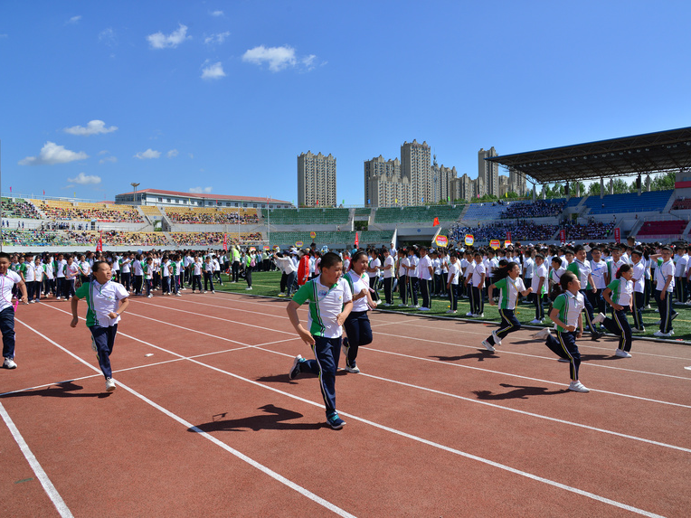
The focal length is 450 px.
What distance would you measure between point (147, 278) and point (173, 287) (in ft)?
5.68

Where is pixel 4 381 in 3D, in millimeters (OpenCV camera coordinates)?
(-5588, 2008, 7495)

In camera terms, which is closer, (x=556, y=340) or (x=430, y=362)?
(x=556, y=340)

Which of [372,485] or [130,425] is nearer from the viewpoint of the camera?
[372,485]

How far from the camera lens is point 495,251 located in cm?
1886

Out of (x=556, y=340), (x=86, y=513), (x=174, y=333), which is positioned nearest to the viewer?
(x=86, y=513)

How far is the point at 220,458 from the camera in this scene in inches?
180

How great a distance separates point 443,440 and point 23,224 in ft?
198

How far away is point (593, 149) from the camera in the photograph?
1588 inches

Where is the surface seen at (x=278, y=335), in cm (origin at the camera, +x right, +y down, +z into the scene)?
(-166, 190, 1108)

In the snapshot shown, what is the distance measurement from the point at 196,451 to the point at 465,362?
17.0 ft

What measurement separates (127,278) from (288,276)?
28.4 feet

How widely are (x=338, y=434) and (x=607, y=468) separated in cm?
273

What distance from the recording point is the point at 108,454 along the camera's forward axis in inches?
187

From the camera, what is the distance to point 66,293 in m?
20.2

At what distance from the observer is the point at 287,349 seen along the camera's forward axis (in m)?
9.56

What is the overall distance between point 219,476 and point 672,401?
5915 mm

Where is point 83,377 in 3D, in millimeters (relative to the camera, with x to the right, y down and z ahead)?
(-4408, 1999, 7657)

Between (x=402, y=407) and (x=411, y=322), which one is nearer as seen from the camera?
(x=402, y=407)

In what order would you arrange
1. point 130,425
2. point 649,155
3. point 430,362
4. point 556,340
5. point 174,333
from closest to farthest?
point 130,425 < point 556,340 < point 430,362 < point 174,333 < point 649,155

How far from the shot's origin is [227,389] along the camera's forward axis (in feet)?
22.6

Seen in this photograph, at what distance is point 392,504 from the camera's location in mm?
3674

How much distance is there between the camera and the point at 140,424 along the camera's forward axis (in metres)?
5.52
